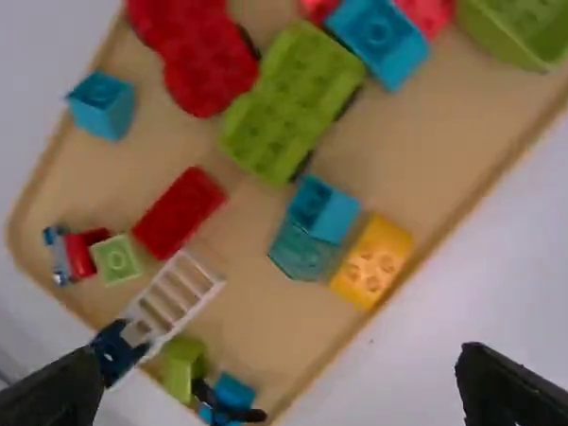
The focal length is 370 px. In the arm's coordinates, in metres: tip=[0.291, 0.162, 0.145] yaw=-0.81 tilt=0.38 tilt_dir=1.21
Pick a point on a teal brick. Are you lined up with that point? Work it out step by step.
Teal brick: at (316, 221)
Going straight down, the gripper lands at: (320, 253)
Error right in the picture: about -0.002 m
Error up in the picture: about 0.024 m
Picture right, in the arm's axes = (cos(yaw), sin(yaw)) = (cos(-0.81), sin(-0.81)) = (0.689, -0.724)
Picture up, in the arm's axes = (-sin(yaw), cos(yaw)) = (0.724, 0.689)
Move = error right * picture right + error up * picture up = -0.002 * (0.689, -0.724) + 0.024 * (0.724, 0.689) = (0.016, 0.018) m
Target = tip + move = (0.291, 0.162) + (0.016, 0.018) = (0.307, 0.180) m
Distance to move = sqrt(0.016^2 + 0.018^2) = 0.024 m
Lined up (within 0.02 m)? 0.024 >= 0.02, so no
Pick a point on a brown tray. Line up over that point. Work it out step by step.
Brown tray: at (260, 322)
Going straight down, the gripper lands at: (320, 253)
Error right in the picture: about -0.047 m
Error up in the picture: about -0.058 m
Picture right, in the arm's axes = (cos(yaw), sin(yaw)) = (cos(-0.81), sin(-0.81)) = (0.689, -0.724)
Picture up, in the arm's axes = (-sin(yaw), cos(yaw)) = (0.724, 0.689)
Move = error right * picture right + error up * picture up = -0.047 * (0.689, -0.724) + (-0.058) * (0.724, 0.689) = (-0.074, -0.006) m
Target = tip + move = (0.291, 0.162) + (-0.074, -0.006) = (0.217, 0.156) m
Distance to move = sqrt((-0.074)^2 + (-0.006)^2) = 0.074 m
Lined up already (within 0.02 m)? 0.074 >= 0.02, so no
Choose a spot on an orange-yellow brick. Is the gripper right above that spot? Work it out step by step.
Orange-yellow brick: at (371, 262)
Going straight down, the gripper lands at: (320, 253)
Error right in the picture: about 0.033 m
Error up in the picture: about -0.004 m
Picture right, in the arm's axes = (cos(yaw), sin(yaw)) = (cos(-0.81), sin(-0.81)) = (0.689, -0.724)
Picture up, in the arm's axes = (-sin(yaw), cos(yaw)) = (0.724, 0.689)
Move = error right * picture right + error up * picture up = 0.033 * (0.689, -0.724) + (-0.004) * (0.724, 0.689) = (0.020, -0.027) m
Target = tip + move = (0.291, 0.162) + (0.020, -0.027) = (0.311, 0.135) m
Distance to move = sqrt(0.020^2 + (-0.027)^2) = 0.034 m
Lined up (within 0.02 m)? 0.034 >= 0.02, so no
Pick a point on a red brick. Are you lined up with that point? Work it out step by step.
Red brick: at (178, 212)
Going straight down, the gripper lands at: (320, 253)
Error right in the picture: about -0.099 m
Error up in the picture: about 0.028 m
Picture right, in the arm's axes = (cos(yaw), sin(yaw)) = (cos(-0.81), sin(-0.81)) = (0.689, -0.724)
Picture up, in the arm's axes = (-sin(yaw), cos(yaw)) = (0.724, 0.689)
Move = error right * picture right + error up * picture up = -0.099 * (0.689, -0.724) + 0.028 * (0.724, 0.689) = (-0.048, 0.091) m
Target = tip + move = (0.291, 0.162) + (-0.048, 0.091) = (0.243, 0.253) m
Distance to move = sqrt((-0.048)^2 + 0.091^2) = 0.103 m
Lined up (within 0.02 m)? 0.103 >= 0.02, so no
